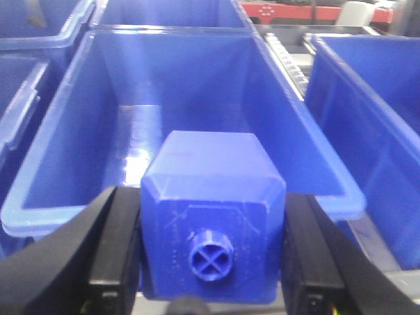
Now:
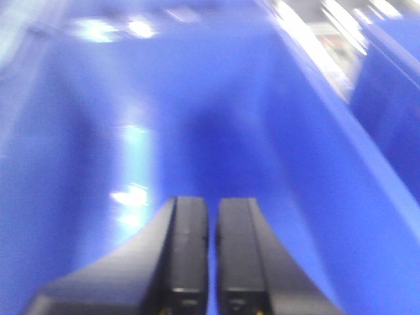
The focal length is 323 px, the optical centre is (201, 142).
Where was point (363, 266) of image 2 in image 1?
[290, 176]
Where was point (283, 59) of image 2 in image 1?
[256, 57]
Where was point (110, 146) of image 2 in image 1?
[127, 115]
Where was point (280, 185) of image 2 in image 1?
hidden
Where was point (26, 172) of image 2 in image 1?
[80, 105]
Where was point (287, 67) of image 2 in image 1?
[258, 62]
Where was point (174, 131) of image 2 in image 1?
[175, 109]
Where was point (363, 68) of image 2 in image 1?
[314, 70]
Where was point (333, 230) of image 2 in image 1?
[277, 163]
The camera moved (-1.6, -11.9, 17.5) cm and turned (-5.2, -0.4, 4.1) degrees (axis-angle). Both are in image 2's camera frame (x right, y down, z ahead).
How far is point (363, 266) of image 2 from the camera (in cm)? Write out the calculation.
In image 1: (290, 176)
Lens distortion: small
Without the rotation = (290, 176) rotated by (5.2, 0.4, -4.1) degrees = (293, 140)
Shift in y = 140 - 266 = -126 px
Pixels from centre = 140 - 142 = -2 px
Depth = (focal length · move down - pixels from centre · move ahead) / shift = (323 · (-11.9) - (-2) · 17.5) / (-126) = (-3843.7 - (-35)) / (-126) = -3808.7 / (-126) = 30.2 cm
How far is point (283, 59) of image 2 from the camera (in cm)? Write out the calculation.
In image 1: (256, 57)
Lens distortion: small
Without the rotation = (256, 57) rotated by (5.2, 0.4, -4.1) degrees = (252, 21)
Shift in y = 21 - 59 = -38 px
Pixels from centre = 21 - 142 = -121 px
Depth = (focal length · move down - pixels from centre · move ahead) / shift = (323 · (-11.9) - (-121) · 17.5) / (-38) = (-3843.7 - (-2117.5)) / (-38) = -1726.2 / (-38) = 45.4 cm
